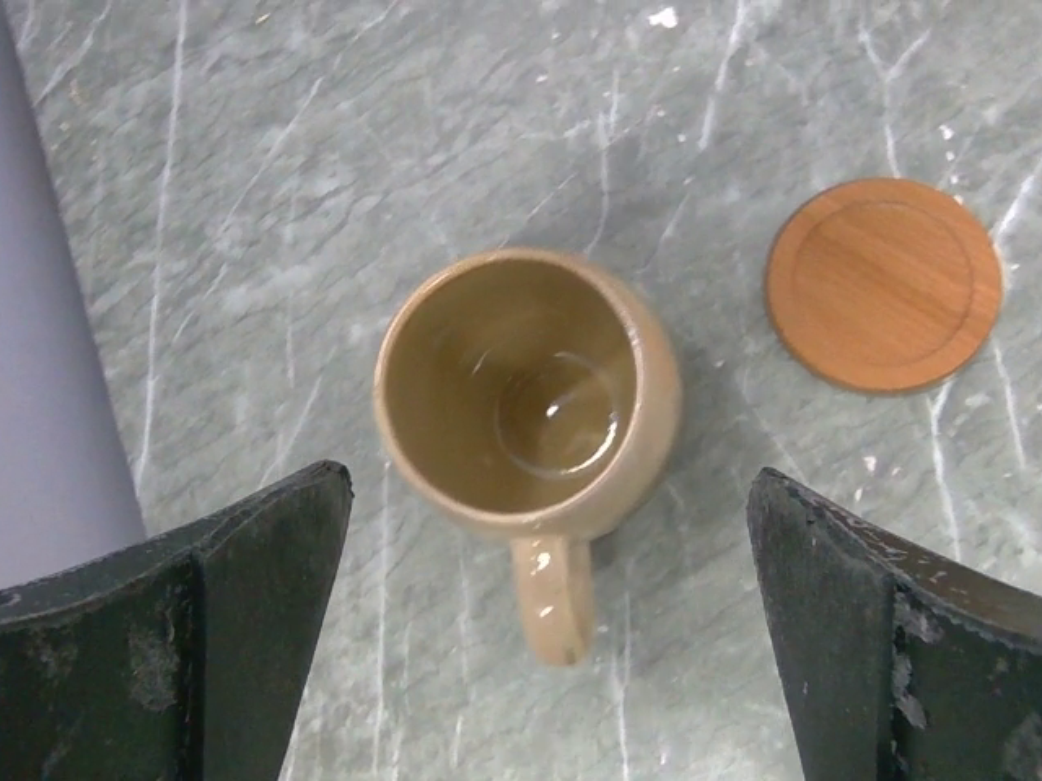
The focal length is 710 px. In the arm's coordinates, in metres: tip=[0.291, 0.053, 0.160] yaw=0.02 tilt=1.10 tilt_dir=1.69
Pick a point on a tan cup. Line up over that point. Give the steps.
Tan cup: at (525, 375)
Where the gripper would land: (589, 492)
Error right in the image ≈ -0.042 m
Error up in the image ≈ 0.054 m
Image right, in the arm's axes = (cos(yaw), sin(yaw)) = (cos(0.02), sin(0.02)) = (1.000, 0.020)
Image up, in the arm's axes = (-sin(yaw), cos(yaw)) = (-0.020, 1.000)
Move = error right × image right + error up × image up = -0.042 × (1.000, 0.020) + 0.054 × (-0.020, 1.000) = (-0.043, 0.053) m
Target = tip + move = (0.291, 0.053) + (-0.043, 0.053) = (0.248, 0.106) m
Distance to move = √((-0.043)² + 0.053²) = 0.068 m
Lined up already (within 0.02 m)? 0.068 ≥ 0.02, so no
